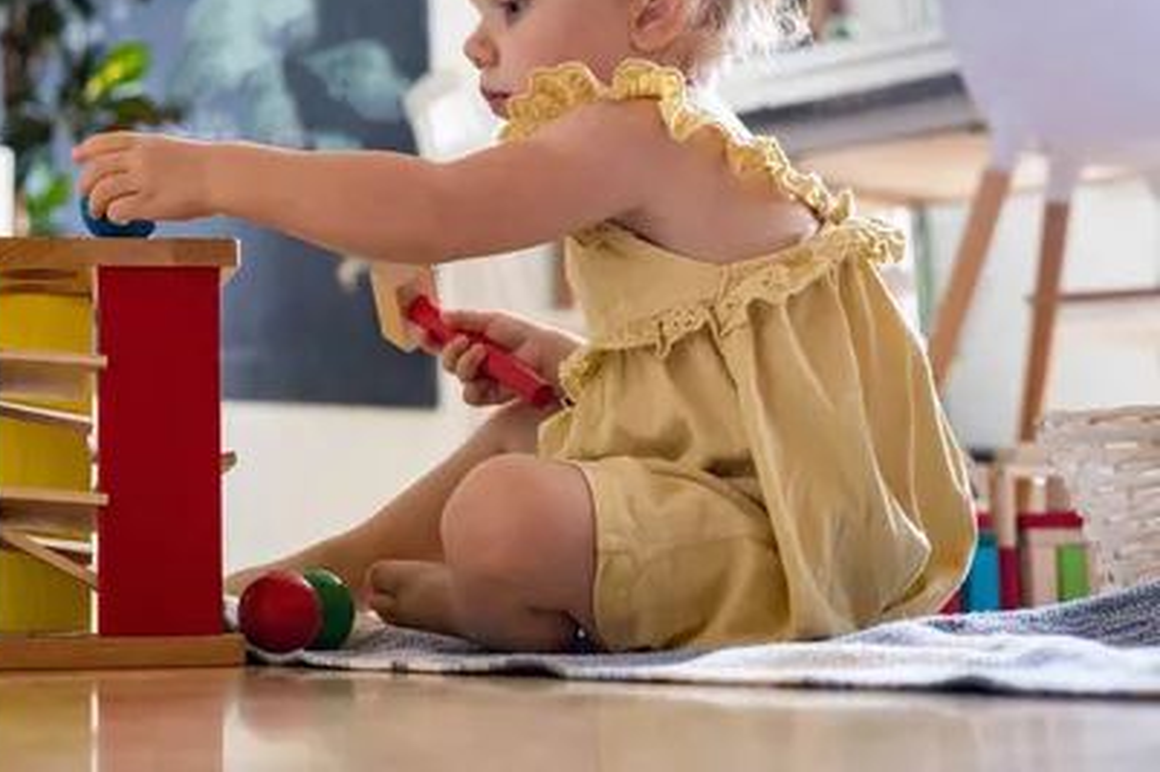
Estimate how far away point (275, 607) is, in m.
1.23
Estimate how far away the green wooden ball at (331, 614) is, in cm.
126.9
